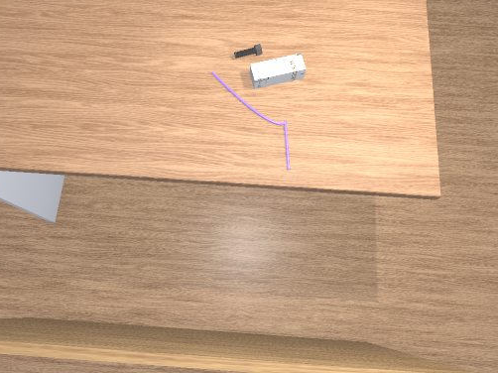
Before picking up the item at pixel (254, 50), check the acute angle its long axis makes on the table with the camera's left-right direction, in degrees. 16°
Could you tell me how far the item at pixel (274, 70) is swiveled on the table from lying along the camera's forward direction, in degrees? 73°
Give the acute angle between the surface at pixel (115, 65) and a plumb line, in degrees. 90°
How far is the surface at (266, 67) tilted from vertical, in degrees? 90°
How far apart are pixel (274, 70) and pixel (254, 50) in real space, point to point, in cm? 9.0 centimeters
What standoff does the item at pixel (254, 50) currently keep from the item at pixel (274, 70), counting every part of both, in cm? 3.8 centimeters
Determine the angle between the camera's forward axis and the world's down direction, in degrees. 17°
